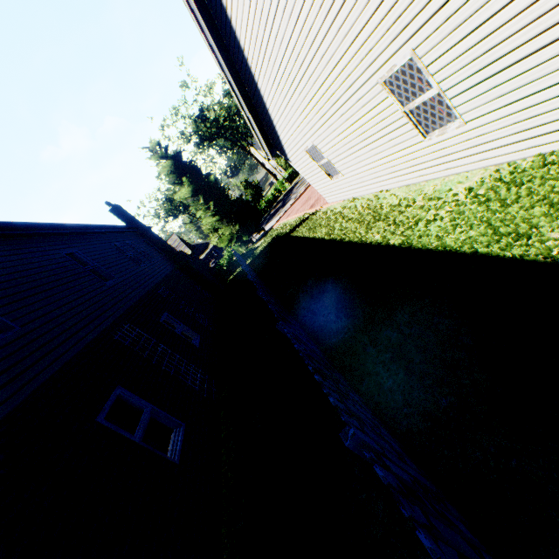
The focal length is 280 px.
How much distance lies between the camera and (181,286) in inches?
577

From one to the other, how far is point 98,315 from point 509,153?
9267 mm

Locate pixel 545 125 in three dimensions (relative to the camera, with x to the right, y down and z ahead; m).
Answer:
(3.85, -2.23, 4.04)

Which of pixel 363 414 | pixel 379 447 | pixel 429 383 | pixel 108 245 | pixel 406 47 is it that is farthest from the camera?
pixel 108 245

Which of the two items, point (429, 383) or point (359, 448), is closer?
point (359, 448)

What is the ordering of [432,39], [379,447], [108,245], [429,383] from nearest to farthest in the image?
1. [379,447]
2. [429,383]
3. [432,39]
4. [108,245]

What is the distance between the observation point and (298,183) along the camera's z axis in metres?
41.4

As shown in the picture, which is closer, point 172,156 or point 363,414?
point 363,414

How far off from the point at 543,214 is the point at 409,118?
3.30 meters

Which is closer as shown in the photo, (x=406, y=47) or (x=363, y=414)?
(x=363, y=414)

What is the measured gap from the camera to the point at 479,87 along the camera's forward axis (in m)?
4.25

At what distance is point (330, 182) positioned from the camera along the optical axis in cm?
1090

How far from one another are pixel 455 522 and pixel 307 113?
893cm

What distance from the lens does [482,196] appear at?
189 inches

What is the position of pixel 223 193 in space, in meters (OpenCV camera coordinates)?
(-5.67, -8.66, 28.14)

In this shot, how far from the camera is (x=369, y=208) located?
28.1ft

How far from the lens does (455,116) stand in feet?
17.6

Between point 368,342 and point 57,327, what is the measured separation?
600cm

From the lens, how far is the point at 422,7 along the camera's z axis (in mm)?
3908

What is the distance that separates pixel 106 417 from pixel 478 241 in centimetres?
699

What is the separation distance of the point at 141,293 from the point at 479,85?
10.5 meters

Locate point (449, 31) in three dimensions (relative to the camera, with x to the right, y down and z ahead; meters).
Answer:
(2.38, -3.48, 3.91)

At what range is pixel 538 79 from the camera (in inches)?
144
